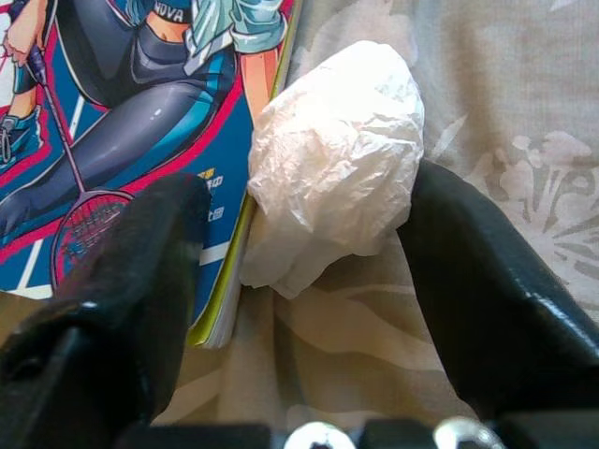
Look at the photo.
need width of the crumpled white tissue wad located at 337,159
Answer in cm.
Approximately 4.0 centimeters
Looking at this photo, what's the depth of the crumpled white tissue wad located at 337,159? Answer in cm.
Approximately 7.7 centimeters
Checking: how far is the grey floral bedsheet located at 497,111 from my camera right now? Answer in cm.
Approximately 11.3 centimeters
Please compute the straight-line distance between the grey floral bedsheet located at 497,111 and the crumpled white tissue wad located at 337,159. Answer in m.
Approximately 0.068 meters
